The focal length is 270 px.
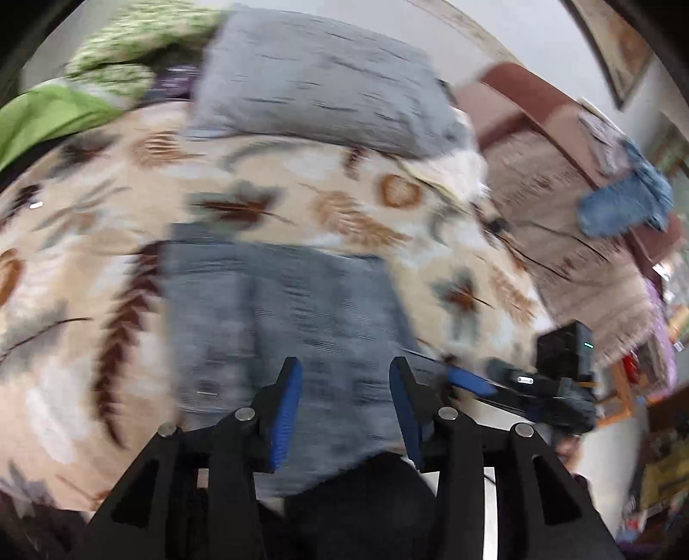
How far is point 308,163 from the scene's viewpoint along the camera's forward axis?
445 millimetres

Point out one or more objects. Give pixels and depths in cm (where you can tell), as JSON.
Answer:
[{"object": "beige leaf-patterned bedspread", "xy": [78, 241]}, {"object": "blue garment", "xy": [620, 207]}, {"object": "grey pillow", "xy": [319, 82], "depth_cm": 39.7}, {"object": "brown headboard", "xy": [538, 108]}]

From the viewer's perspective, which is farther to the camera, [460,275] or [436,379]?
[460,275]

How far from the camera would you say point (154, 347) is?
19.7cm

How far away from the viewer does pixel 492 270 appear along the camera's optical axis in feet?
1.57

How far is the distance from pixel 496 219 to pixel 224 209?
0.62 metres

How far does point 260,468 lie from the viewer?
0.06m

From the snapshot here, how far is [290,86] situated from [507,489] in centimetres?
58.4

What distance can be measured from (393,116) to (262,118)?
0.905ft

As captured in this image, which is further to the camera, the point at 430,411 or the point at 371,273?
the point at 371,273

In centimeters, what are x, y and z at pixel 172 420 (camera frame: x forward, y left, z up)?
(17.6, 14.8, -10.8)

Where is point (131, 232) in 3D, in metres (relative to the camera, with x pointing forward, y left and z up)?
(0.240, 0.259, 0.078)

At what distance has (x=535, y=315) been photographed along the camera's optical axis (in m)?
0.47

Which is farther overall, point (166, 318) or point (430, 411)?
point (166, 318)

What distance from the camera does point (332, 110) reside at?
1.417 ft

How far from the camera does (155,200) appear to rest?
0.28 meters

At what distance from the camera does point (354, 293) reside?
1.004 ft

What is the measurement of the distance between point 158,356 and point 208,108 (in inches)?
17.65
